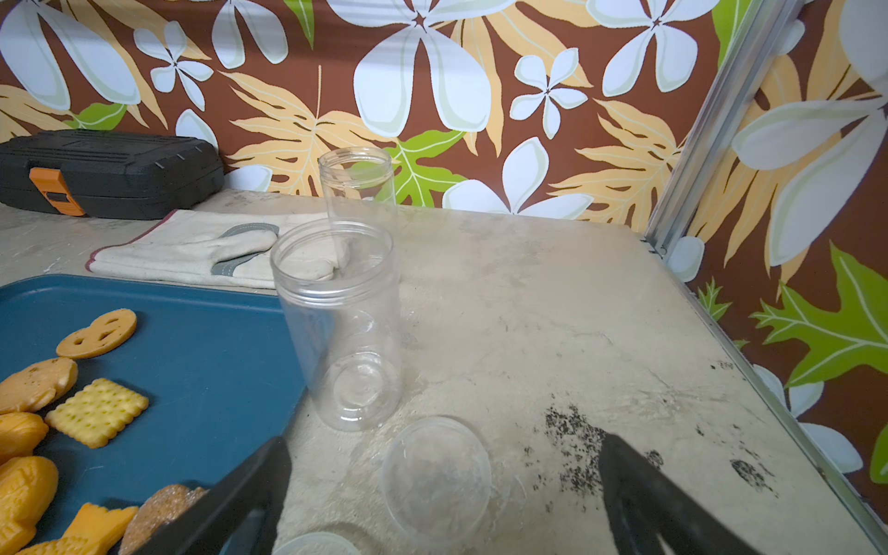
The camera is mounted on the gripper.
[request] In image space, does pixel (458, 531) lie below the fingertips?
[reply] Yes
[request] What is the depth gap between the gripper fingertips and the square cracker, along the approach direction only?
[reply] 8.0 centimeters
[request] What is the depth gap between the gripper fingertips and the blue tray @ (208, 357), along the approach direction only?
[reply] 12.9 centimeters
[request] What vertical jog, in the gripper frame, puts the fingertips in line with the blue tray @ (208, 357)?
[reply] Down 7.5 centimeters
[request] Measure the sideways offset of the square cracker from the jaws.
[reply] Left 22.0 centimeters
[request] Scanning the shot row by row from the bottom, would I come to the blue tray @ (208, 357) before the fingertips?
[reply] No
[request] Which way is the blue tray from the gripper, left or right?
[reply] Left
